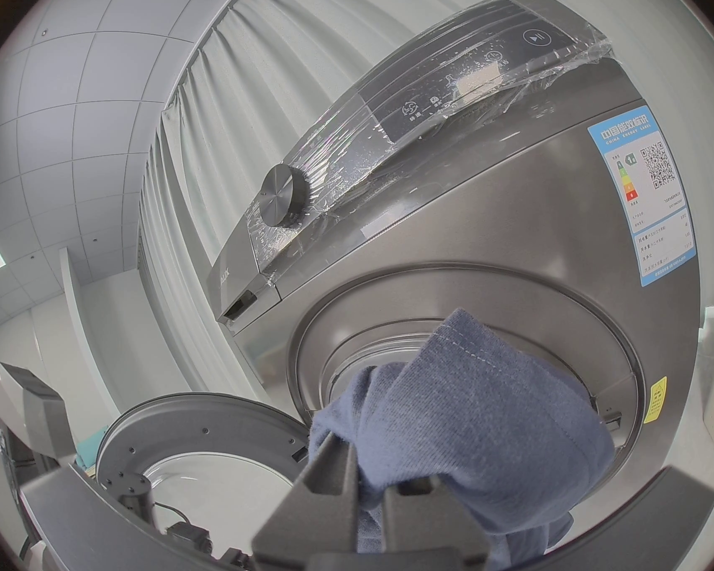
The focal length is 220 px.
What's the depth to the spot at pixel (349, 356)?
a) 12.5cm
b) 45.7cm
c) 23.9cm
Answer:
c) 23.9cm
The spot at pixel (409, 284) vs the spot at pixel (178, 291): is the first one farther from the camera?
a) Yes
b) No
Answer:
b) No
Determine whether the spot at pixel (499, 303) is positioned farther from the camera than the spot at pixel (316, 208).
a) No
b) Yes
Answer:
a) No
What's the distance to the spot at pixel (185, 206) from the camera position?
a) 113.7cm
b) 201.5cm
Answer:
a) 113.7cm
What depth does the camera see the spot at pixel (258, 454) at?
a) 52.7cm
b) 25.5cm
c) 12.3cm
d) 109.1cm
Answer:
b) 25.5cm
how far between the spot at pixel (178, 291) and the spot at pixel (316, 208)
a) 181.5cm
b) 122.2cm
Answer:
a) 181.5cm
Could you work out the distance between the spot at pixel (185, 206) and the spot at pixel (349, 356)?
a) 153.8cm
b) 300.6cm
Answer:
a) 153.8cm
